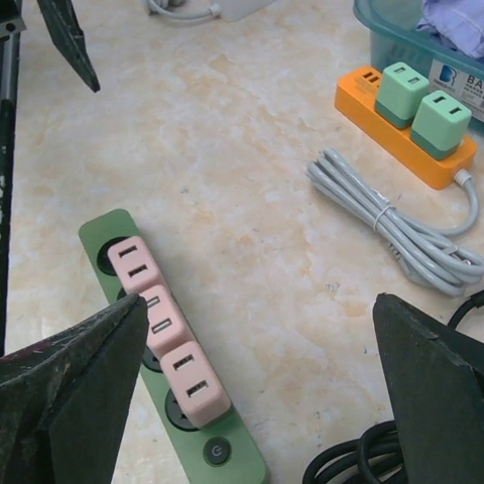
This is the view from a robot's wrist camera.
Given the gripper's current pointing direction, how far ahead of the fingertips is the orange power strip seen at (358,83)?
341 millimeters
How far away is the teal adapter seen at (403,90) from the hand's fingertips?
309 millimeters
Please say if the green socket strip seen at (112,227) is on the left or right of the tool.
left
